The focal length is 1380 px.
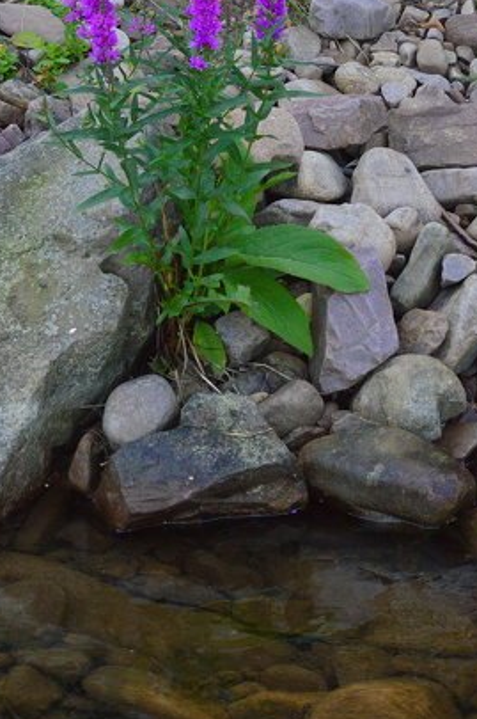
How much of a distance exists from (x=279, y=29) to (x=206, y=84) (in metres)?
0.27

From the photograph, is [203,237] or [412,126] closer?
[203,237]

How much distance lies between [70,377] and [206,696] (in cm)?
118

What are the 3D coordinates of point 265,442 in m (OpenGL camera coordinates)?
(0.08, -0.26, -4.34)

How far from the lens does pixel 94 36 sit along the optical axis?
3806mm

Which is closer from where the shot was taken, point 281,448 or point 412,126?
point 281,448

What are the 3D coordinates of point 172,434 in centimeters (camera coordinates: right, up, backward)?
(-21, -23, -434)

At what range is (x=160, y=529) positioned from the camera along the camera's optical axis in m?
4.29

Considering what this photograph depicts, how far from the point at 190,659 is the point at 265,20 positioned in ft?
5.91

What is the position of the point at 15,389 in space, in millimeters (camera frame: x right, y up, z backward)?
(-689, -93, -4259)

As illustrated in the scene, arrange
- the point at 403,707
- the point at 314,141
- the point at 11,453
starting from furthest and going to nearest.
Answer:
the point at 314,141
the point at 11,453
the point at 403,707

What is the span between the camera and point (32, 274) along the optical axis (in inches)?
177

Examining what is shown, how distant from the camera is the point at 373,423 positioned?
4470 mm

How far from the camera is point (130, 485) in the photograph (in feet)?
13.8

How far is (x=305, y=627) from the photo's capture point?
3.93 metres

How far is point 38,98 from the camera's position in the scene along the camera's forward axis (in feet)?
16.8

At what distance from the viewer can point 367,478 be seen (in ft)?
14.1

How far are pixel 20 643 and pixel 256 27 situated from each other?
1855mm

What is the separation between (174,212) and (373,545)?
1.23 metres

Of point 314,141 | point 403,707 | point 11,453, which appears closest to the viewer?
point 403,707

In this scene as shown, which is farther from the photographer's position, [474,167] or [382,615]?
[474,167]

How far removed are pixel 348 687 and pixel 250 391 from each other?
121cm

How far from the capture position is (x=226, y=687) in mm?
3650
